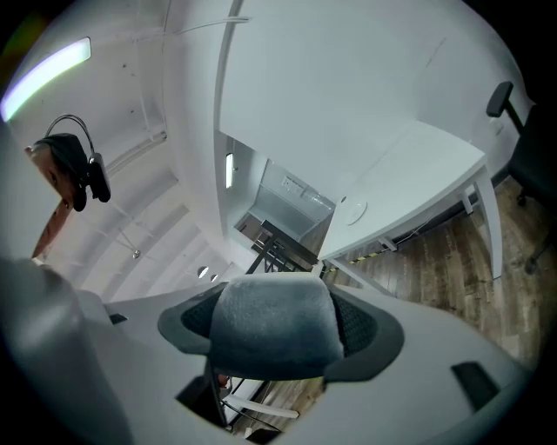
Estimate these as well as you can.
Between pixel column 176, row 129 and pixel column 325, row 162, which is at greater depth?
pixel column 176, row 129
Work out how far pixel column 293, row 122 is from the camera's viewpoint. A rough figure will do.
856 millimeters
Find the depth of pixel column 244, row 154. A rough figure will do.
3621 millimeters
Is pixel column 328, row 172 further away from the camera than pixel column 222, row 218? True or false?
false
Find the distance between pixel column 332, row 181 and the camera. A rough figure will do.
1049 millimeters
